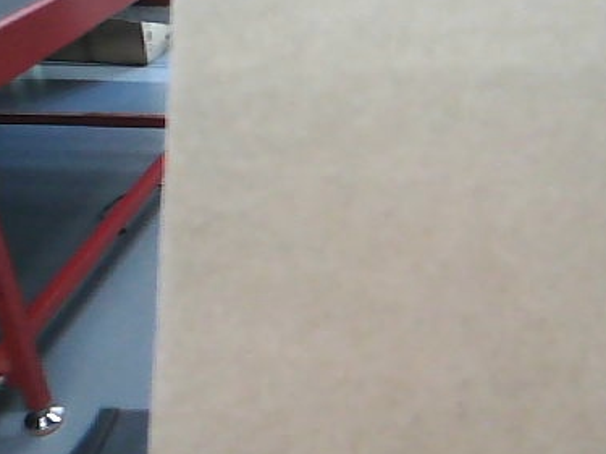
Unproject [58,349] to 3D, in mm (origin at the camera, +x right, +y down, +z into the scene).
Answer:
(-467, 238, 1591)

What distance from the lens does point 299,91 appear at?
79 mm

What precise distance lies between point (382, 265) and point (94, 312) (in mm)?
1689

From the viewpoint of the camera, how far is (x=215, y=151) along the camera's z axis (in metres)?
0.079

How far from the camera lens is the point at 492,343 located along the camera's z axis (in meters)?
0.075

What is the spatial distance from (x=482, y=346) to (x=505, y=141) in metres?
0.020

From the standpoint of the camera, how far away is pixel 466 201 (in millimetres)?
76

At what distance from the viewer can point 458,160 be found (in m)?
0.076

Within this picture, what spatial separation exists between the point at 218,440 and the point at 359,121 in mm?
34

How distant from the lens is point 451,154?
0.076 m

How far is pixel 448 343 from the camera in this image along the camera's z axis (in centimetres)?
7.6

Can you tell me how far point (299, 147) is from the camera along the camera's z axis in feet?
0.257

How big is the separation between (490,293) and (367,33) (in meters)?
0.029

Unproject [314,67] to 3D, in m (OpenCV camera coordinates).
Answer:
(0.001, -0.016, 0.080)

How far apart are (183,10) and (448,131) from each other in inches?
1.15

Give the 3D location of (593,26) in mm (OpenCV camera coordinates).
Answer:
(30, -20, 80)

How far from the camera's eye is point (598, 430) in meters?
0.075
